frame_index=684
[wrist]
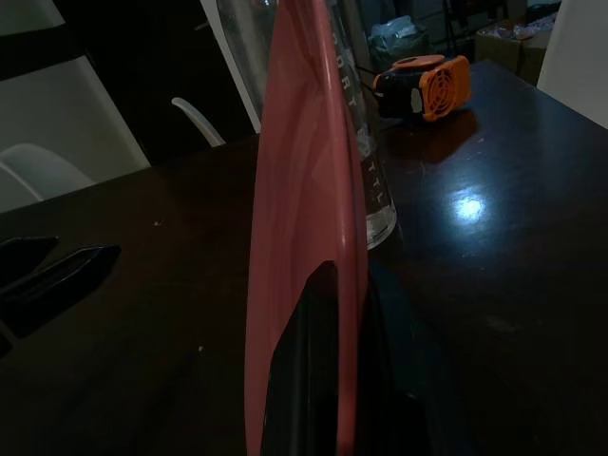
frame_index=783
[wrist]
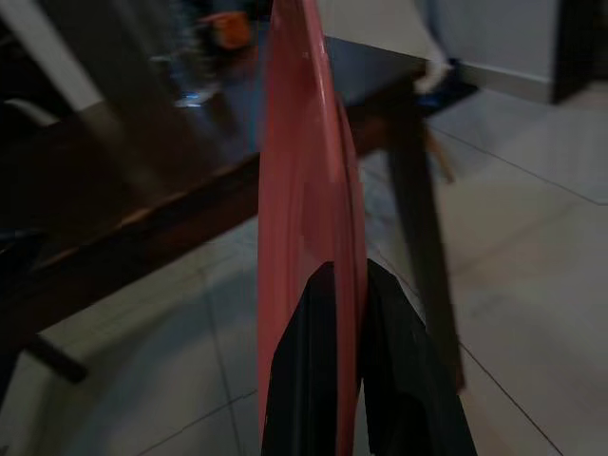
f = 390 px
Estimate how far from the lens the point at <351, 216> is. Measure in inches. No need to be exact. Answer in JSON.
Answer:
{"estimate_in": 3}
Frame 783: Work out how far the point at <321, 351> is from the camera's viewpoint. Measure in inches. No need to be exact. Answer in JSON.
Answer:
{"estimate_in": 3}
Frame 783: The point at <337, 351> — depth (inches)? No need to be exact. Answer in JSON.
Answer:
{"estimate_in": 3}
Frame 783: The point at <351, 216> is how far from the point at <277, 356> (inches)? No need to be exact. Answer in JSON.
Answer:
{"estimate_in": 1}
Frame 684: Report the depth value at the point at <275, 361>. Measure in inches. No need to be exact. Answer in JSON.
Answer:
{"estimate_in": 3}
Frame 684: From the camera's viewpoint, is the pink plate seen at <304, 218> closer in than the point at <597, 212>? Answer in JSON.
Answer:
{"estimate": true}
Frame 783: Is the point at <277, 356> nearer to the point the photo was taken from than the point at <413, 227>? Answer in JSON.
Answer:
{"estimate": true}
